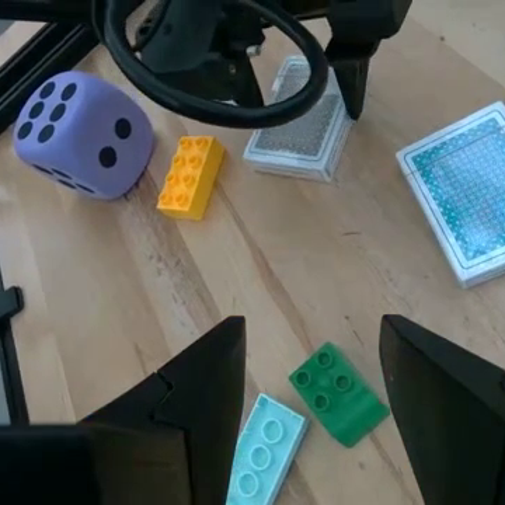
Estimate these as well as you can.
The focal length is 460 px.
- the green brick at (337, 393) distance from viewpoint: 24.4 centimetres
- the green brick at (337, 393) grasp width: 3.2 centimetres
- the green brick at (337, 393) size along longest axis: 4.9 centimetres
